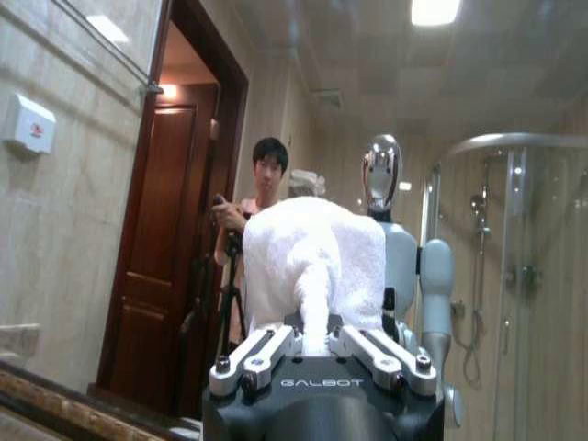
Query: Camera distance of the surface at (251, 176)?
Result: About 1.97 m.
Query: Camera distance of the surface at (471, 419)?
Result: About 1.98 m.
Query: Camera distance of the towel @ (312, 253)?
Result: About 0.19 m.
